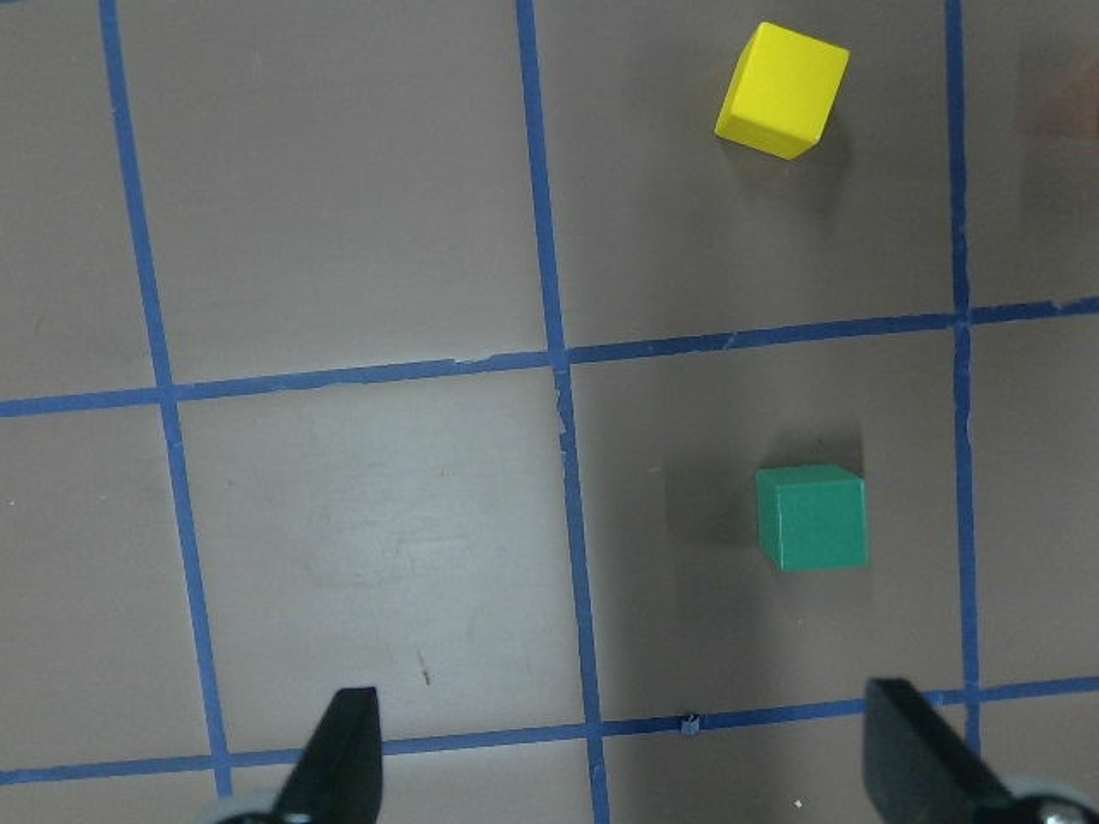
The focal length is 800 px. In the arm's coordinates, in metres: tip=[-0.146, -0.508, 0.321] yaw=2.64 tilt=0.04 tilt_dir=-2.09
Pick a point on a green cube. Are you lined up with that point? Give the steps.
Green cube: pixel (811, 507)
Where the gripper would land: (578, 468)
Offset right in the picture ~ 0.126 m
Offset up in the picture ~ -0.016 m
Picture right, in the arm's axes = (cos(yaw), sin(yaw)) = (cos(2.64), sin(2.64)) = (-0.877, 0.481)
Picture up, in the arm's axes = (-sin(yaw), cos(yaw)) = (-0.481, -0.877)
Move = offset right * picture right + offset up * picture up = 0.126 * (-0.877, 0.481) + (-0.016) * (-0.481, -0.877) = (-0.103, 0.075) m
Goal = tip + move = (-0.146, -0.508) + (-0.103, 0.075) = (-0.249, -0.433) m
Length of the move = sqrt((-0.103)**2 + 0.075**2) = 0.127 m
Lined up (within 0.02 m)? 0.127 >= 0.02, so no
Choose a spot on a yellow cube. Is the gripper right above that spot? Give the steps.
Yellow cube: pixel (787, 76)
Where the gripper would land: (578, 468)
Offset right in the picture ~ 0.110 m
Offset up in the picture ~ 0.211 m
Picture right, in the arm's axes = (cos(yaw), sin(yaw)) = (cos(2.64), sin(2.64)) = (-0.877, 0.481)
Picture up, in the arm's axes = (-sin(yaw), cos(yaw)) = (-0.481, -0.877)
Move = offset right * picture right + offset up * picture up = 0.110 * (-0.877, 0.481) + 0.211 * (-0.481, -0.877) = (-0.198, -0.132) m
Goal = tip + move = (-0.146, -0.508) + (-0.198, -0.132) = (-0.344, -0.640) m
Length of the move = sqrt((-0.198)**2 + (-0.132)**2) = 0.238 m
Lined up (within 0.02 m)? 0.238 >= 0.02, so no
